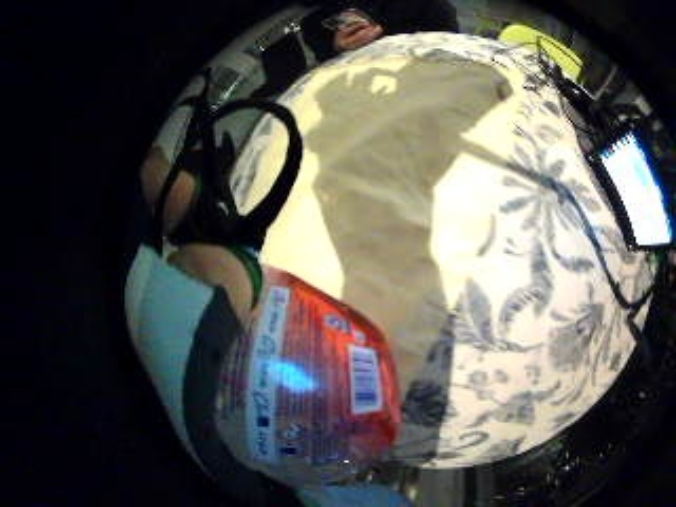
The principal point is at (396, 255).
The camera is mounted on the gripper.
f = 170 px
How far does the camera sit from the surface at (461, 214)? 14.1 cm
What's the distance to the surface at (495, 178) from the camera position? 13.4 cm
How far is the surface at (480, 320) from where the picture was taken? 13.0 cm
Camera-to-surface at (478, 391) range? 12.1 cm
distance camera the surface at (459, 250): 14.0 cm
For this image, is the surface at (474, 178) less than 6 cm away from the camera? no
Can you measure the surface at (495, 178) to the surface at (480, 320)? 12.8 cm
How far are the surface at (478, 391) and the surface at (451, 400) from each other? 2.9 cm
